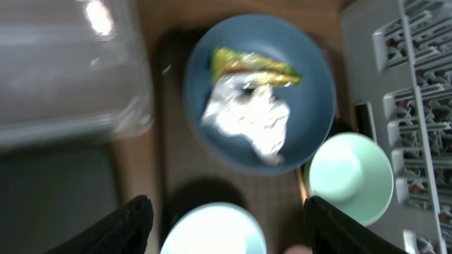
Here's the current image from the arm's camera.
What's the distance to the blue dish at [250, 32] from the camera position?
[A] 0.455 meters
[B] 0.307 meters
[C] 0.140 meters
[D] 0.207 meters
[B] 0.307 meters
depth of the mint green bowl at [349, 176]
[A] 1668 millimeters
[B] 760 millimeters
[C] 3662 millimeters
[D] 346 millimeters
[D] 346 millimeters
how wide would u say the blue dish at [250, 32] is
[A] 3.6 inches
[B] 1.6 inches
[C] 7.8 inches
[C] 7.8 inches
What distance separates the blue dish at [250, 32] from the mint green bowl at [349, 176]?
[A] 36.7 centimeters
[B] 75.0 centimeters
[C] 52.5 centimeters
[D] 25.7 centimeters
[D] 25.7 centimeters
